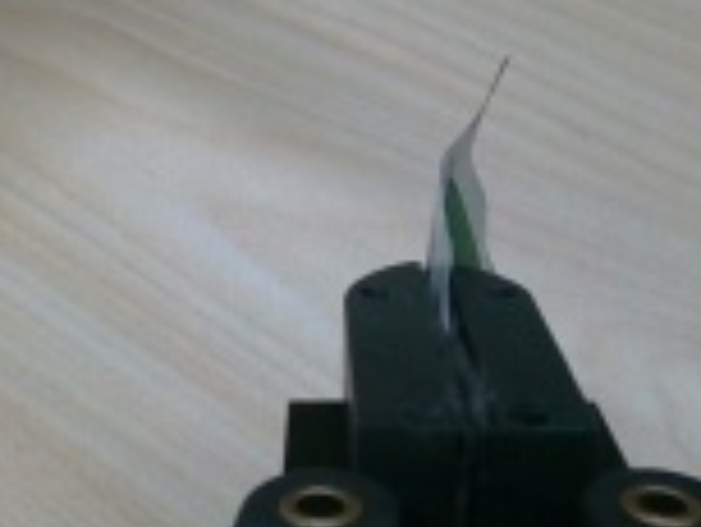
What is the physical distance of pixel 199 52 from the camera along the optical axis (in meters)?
0.221

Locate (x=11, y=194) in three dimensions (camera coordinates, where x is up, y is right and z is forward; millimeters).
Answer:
(14, -68, 199)

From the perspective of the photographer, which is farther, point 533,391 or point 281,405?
point 281,405

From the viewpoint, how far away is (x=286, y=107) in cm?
21.2

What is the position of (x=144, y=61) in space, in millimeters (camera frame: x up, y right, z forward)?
(45, -46, 220)

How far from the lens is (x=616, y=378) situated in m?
0.175

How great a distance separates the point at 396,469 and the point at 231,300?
0.109m

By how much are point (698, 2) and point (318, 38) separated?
0.288ft

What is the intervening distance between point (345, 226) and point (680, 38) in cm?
9.0

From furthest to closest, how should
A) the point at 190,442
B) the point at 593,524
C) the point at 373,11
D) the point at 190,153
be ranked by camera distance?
the point at 373,11 > the point at 190,153 > the point at 190,442 > the point at 593,524

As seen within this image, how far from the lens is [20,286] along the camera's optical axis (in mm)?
187

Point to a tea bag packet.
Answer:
[469,199]

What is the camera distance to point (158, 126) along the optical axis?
209 mm

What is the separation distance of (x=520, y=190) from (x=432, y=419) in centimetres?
12.5

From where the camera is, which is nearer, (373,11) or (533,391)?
(533,391)

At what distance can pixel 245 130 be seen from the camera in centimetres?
20.8

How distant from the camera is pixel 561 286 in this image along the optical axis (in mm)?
185

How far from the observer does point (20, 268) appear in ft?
0.620
